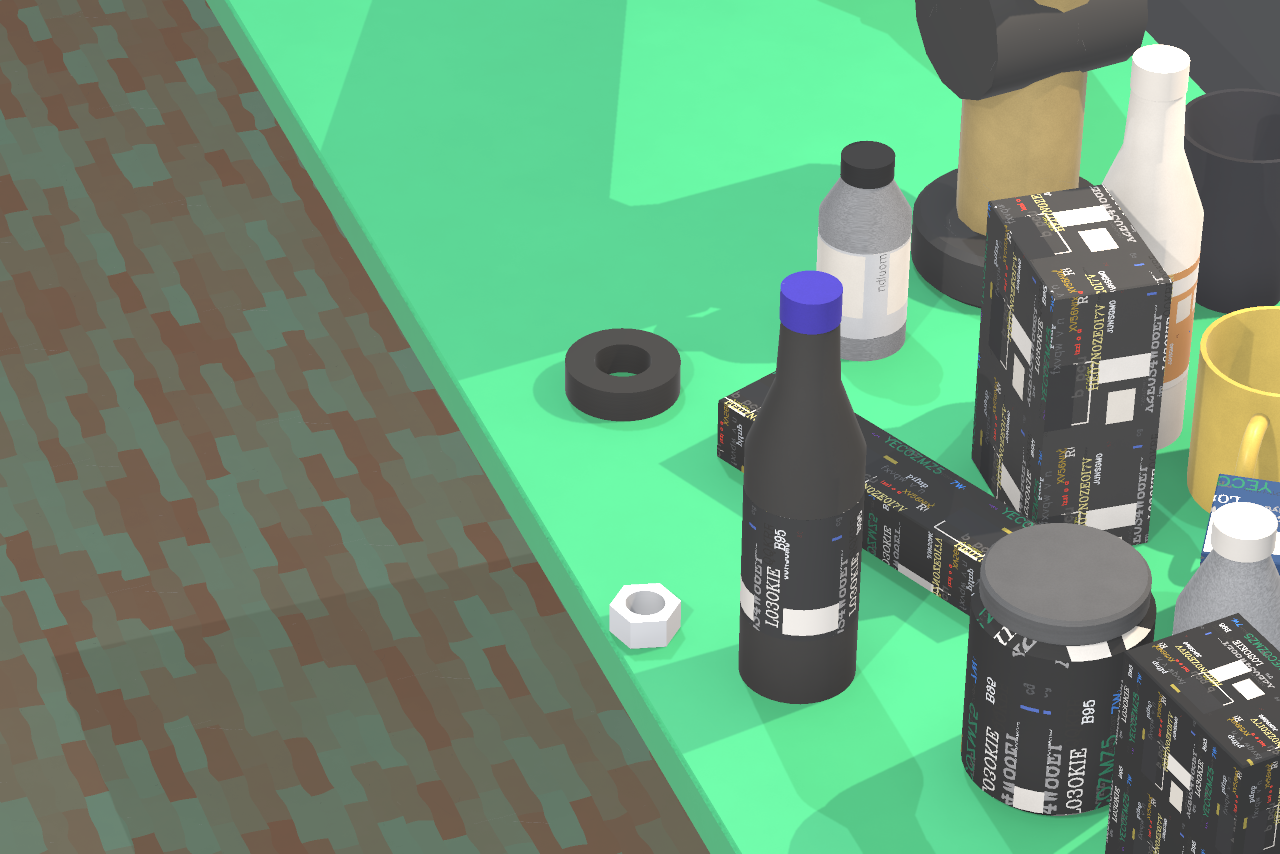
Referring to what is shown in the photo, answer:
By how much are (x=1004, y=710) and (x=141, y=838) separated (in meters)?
1.411

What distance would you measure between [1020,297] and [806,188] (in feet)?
1.217

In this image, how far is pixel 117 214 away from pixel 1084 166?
5.533ft

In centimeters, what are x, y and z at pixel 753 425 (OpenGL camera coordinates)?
(5.6, 0.1, -207.1)

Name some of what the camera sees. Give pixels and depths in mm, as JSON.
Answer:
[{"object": "bottle", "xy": [867, 251], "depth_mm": 2342}, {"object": "nut", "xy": [645, 615], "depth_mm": 2162}]

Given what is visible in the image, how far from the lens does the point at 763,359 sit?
2.385 meters

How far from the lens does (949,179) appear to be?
97.57 inches

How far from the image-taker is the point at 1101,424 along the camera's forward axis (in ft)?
7.185

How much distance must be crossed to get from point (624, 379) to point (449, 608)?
124.4 centimetres

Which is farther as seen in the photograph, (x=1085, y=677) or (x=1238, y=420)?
(x=1238, y=420)

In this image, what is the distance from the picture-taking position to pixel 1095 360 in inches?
85.23

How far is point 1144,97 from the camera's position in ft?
7.232

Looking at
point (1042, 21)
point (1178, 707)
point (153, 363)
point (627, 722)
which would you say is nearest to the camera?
point (1178, 707)

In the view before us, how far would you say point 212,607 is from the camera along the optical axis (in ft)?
11.657

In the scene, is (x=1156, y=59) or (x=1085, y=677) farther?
(x=1156, y=59)

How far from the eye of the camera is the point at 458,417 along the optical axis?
237.2 centimetres

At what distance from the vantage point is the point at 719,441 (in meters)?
2.299

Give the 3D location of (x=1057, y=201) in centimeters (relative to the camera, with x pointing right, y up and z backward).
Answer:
(21.8, 11.8, -221.1)
